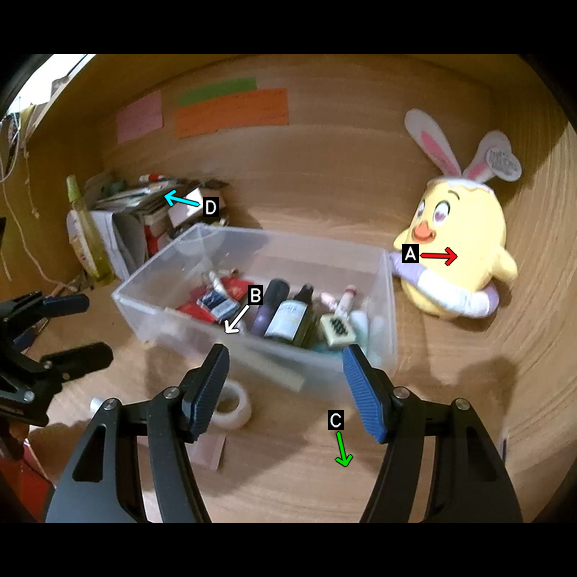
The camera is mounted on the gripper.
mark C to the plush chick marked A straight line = 21.9 centimeters.
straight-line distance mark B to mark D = 28.9 centimeters.
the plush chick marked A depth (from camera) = 17.6 centimeters.
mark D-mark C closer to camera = Mark C.
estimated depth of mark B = 14.9 centimeters.
